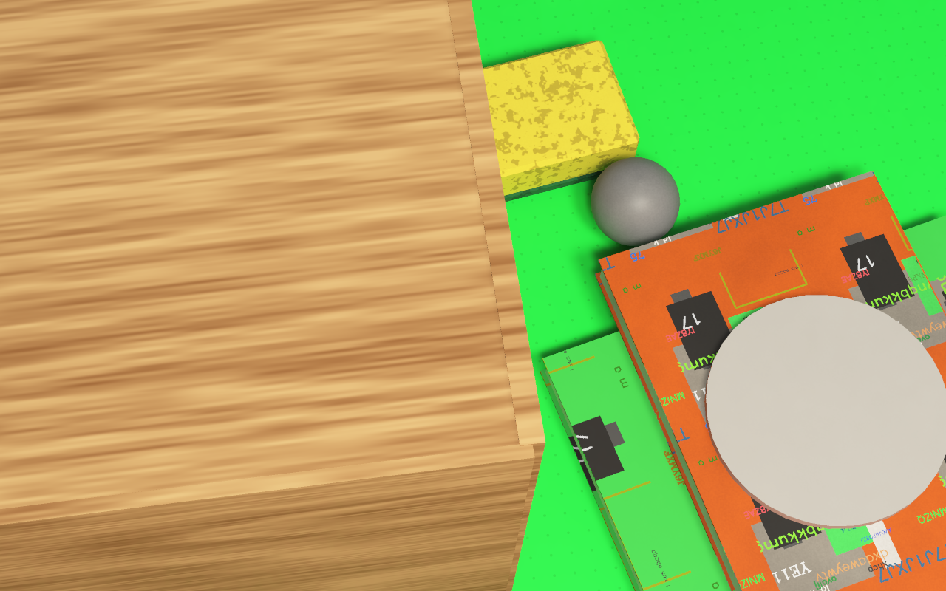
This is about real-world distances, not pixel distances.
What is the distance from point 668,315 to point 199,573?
1.031ft

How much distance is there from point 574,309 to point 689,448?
0.305ft

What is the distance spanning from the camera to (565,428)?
77.8 cm

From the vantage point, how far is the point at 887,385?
0.754 metres

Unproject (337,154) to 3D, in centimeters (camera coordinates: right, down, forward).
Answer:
(-3.7, -3.8, 48.5)

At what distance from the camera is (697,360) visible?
75.9 centimetres

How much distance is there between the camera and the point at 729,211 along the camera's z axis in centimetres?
82.4

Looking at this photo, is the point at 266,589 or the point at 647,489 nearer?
the point at 266,589

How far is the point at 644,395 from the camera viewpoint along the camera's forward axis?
769 millimetres

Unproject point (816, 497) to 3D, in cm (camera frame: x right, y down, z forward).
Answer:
(14.0, 8.2, 73.3)

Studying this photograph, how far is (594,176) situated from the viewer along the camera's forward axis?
0.825 metres

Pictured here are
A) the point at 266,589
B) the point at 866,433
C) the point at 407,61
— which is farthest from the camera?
the point at 866,433

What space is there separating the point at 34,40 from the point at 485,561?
20.0 centimetres

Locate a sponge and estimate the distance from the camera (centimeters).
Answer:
(557, 119), 80.7 centimeters

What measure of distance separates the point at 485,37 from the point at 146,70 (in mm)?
381

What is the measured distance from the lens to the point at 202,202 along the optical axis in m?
0.478

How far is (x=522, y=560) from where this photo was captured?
2.476 feet

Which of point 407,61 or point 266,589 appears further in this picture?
point 266,589
